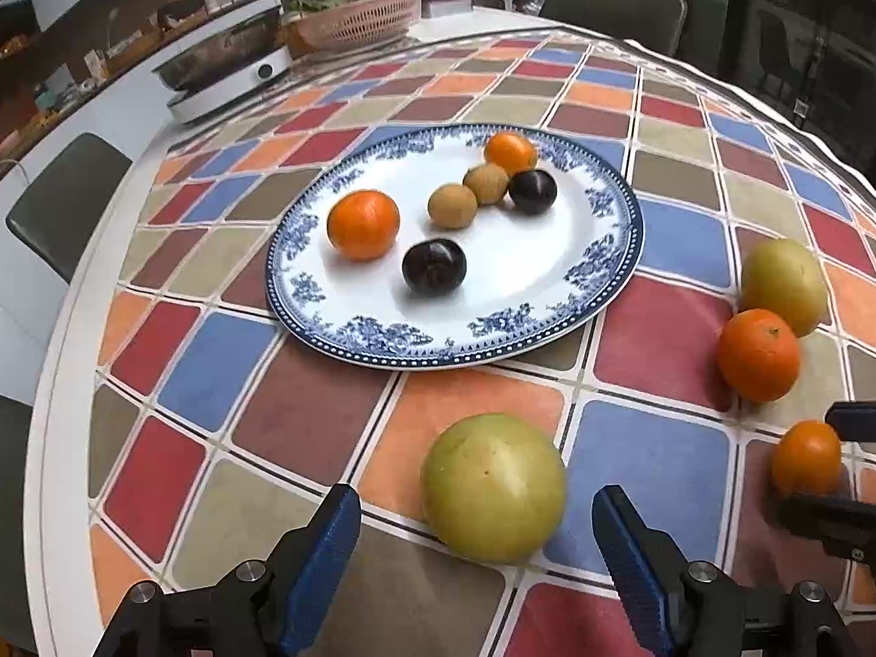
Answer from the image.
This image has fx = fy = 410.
> Which object lies further away from the lens, the small orange or the blue-and-white plate? Answer in a sentence.
The blue-and-white plate is further.
> Does the yellow-green fruit or the checkered cloth sit farther from the camera? Answer in a sentence.
The checkered cloth is further.
